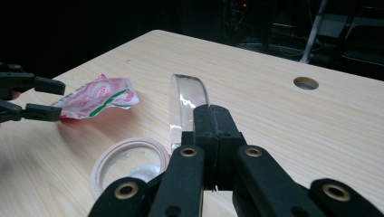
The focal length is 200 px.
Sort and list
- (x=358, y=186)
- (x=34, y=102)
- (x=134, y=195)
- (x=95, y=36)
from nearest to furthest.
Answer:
(x=134, y=195) → (x=358, y=186) → (x=34, y=102) → (x=95, y=36)

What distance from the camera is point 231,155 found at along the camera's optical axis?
3.17 inches

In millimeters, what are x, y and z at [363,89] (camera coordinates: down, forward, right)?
(-39, 396, 348)

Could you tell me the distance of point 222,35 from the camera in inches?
66.02

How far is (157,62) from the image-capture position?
539 mm

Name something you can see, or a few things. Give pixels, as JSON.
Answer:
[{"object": "crumpled clear plastic bag", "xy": [97, 97]}]

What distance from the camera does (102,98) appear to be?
0.357 m

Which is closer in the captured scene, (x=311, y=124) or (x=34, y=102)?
(x=311, y=124)

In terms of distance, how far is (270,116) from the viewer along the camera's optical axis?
358 millimetres

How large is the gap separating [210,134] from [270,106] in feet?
1.077

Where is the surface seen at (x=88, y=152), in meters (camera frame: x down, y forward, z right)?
(0.075, 0.328, -0.173)

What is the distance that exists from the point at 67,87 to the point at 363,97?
64.9 centimetres

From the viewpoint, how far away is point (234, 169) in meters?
0.079

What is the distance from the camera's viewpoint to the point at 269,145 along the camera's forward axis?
0.309m

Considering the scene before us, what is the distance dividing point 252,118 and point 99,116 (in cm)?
30.0

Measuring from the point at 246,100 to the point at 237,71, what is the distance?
0.114 m

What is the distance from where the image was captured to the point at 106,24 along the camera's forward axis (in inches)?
52.22
